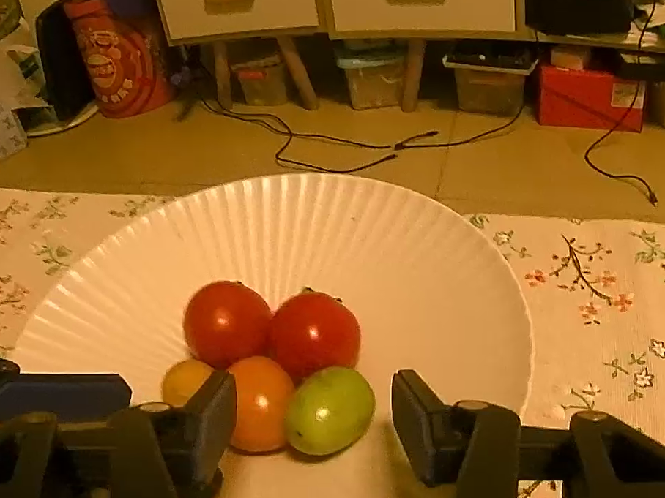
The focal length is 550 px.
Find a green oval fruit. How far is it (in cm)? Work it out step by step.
Location: (329, 409)
Edges: (294, 447), (363, 378)
Apparent span = √((363 − 294)² + (447 − 378)²) = 98 px
Real span ≈ 3.3 cm
Distance = focal length × real span ÷ apparent span = 550 × 3.3 ÷ 98 = 18.5 cm
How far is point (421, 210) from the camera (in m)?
0.240
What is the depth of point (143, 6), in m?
1.180
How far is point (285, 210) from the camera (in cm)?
26.6
